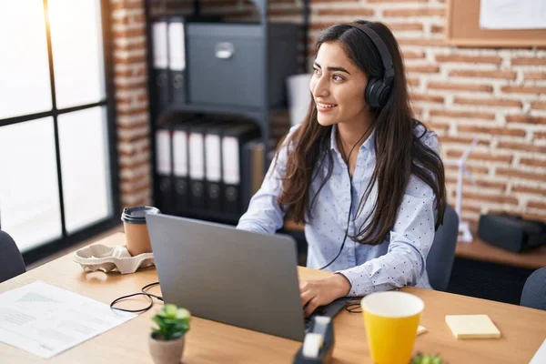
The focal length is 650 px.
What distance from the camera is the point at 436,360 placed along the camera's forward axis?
93cm

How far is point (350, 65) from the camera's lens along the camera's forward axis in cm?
177

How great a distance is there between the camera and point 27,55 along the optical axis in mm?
2832

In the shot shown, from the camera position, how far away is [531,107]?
2.96 m

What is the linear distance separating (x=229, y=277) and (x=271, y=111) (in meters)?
1.96

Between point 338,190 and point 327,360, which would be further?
point 338,190

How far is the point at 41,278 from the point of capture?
1.58 meters

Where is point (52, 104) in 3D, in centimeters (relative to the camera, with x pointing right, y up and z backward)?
(-100, 35, -295)

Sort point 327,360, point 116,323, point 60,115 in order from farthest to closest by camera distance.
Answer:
point 60,115
point 116,323
point 327,360

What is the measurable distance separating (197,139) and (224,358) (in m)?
2.14

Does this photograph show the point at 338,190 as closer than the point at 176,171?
Yes

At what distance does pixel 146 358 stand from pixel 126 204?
223 cm

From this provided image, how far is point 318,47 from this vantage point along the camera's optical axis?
1876 millimetres

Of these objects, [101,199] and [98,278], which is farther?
[101,199]

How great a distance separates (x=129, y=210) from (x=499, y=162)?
6.65 ft

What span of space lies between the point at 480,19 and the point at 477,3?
0.07 metres

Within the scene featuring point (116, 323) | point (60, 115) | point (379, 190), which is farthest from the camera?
point (60, 115)

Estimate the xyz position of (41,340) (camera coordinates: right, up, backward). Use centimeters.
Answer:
(-45, -31, -127)

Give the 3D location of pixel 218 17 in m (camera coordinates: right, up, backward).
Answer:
(-0.29, 0.87, -3.46)

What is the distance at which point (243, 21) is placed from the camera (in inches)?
139

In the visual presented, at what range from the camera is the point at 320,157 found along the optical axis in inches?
75.8

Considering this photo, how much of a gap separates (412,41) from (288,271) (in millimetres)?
2205

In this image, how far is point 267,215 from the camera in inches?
74.7
